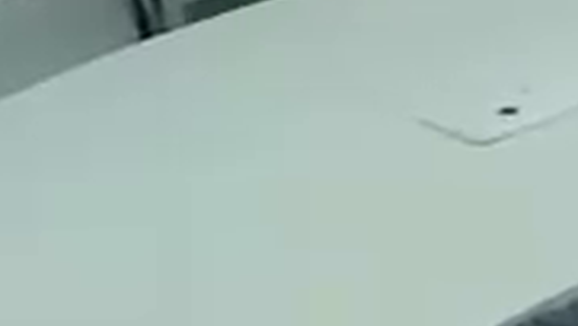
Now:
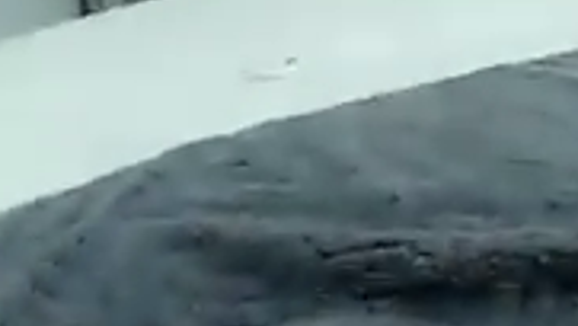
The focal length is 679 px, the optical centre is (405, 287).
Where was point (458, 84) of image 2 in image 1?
out of view
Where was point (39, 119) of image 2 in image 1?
[129, 220]
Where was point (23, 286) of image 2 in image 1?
out of view
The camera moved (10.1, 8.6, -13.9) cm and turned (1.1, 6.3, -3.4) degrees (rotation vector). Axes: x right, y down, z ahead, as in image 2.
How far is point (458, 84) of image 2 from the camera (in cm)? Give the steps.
Same point in image 1: out of view, so can't triangulate
Estimated depth ≈ 38.7 cm
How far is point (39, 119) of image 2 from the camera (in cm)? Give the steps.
Same point in image 1: (129, 220)
Lens distortion: too large to triangulate
Estimated depth ≈ 42.9 cm
